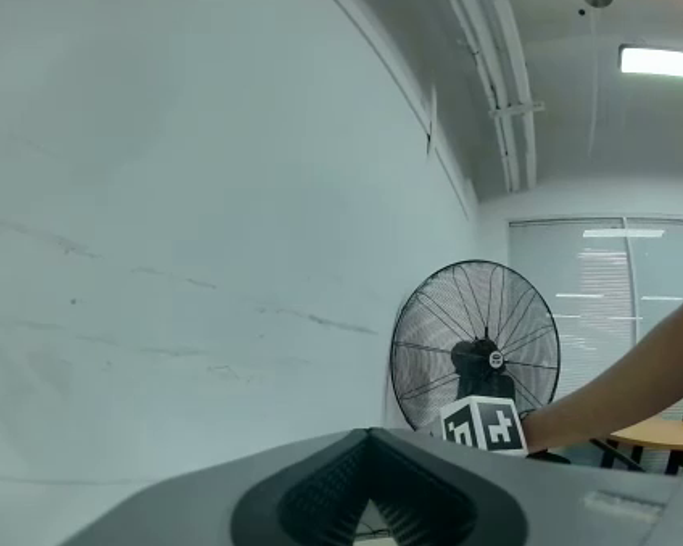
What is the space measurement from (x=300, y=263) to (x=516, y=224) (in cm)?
230.7

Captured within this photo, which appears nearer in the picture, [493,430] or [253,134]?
[493,430]

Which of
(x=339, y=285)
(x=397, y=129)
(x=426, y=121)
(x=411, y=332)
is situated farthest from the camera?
(x=426, y=121)

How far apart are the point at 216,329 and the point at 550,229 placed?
100.32 inches

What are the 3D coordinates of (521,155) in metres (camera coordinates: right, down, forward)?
(1.494, -1.066, 1.730)

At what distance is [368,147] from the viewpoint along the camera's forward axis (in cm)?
74.8

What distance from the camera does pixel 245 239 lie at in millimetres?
423

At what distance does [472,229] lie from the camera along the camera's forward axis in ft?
6.359

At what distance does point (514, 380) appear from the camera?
2.548 feet

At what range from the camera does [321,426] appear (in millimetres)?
507

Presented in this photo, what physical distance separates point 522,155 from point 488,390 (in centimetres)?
201.1

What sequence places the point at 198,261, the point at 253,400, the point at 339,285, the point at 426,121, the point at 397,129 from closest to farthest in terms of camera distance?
the point at 198,261 < the point at 253,400 < the point at 339,285 < the point at 397,129 < the point at 426,121

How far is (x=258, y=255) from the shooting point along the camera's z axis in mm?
439

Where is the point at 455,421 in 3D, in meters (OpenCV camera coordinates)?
(0.122, 0.156, 0.213)

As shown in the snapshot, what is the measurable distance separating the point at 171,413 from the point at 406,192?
98.2 cm

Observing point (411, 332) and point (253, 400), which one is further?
point (411, 332)

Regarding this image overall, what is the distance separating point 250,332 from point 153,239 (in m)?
0.216

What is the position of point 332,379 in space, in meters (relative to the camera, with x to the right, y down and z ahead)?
(-0.024, 0.257, 0.552)

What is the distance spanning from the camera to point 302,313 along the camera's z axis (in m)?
0.503

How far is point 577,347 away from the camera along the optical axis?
1.358 meters

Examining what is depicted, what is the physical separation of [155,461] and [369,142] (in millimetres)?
937

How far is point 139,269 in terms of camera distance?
0.949 feet

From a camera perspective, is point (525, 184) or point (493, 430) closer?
point (493, 430)
